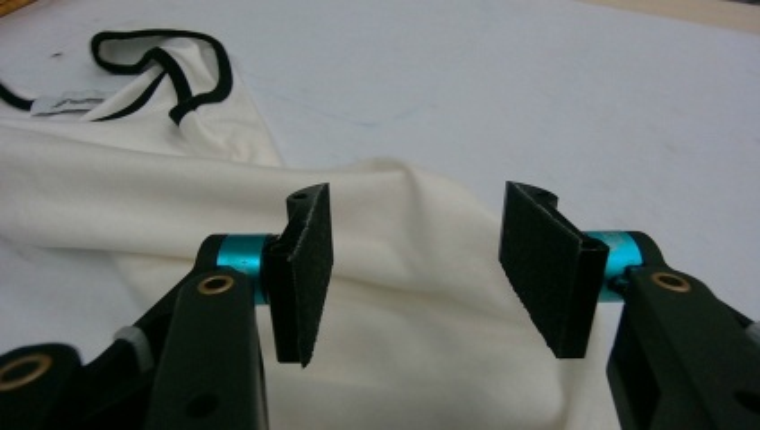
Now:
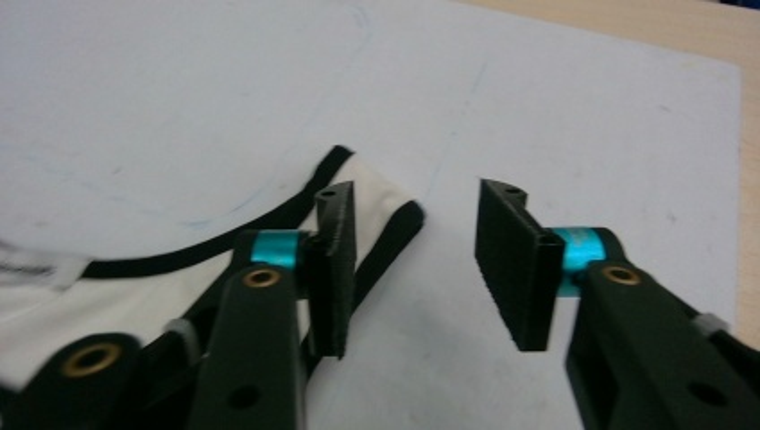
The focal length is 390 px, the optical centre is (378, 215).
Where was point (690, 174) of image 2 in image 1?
out of view
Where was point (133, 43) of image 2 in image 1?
[321, 20]
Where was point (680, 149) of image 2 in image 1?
out of view
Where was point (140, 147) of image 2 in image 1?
[335, 86]
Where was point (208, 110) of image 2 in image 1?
[387, 66]
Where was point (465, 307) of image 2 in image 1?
[613, 211]
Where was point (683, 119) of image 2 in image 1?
out of view
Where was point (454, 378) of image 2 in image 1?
hidden
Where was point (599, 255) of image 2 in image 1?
on the gripper
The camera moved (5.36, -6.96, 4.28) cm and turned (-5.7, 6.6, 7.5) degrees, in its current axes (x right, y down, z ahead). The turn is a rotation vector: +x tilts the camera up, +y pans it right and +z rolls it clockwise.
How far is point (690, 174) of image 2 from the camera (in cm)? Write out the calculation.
Same point in image 1: out of view, so can't triangulate
Depth ~ 17.6 cm
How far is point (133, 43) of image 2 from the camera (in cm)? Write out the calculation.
Same point in image 1: (321, 20)
Lens distortion: small
Without the rotation = (321, 20) rotated by (5.7, -6.6, -7.5) degrees = (239, -25)
Disparity in x = 239 - 133 = 106 px
Pixels from centre = 239 - 378 = -139 px
Depth = (focal length * move right - pixels from centre * move ahead) / disparity = (390 * 5.36 - (-139) * 4.28) / 106 = (2090.4 - (-594.92)) / 106 = 2685.32 / 106 = 25.3 cm
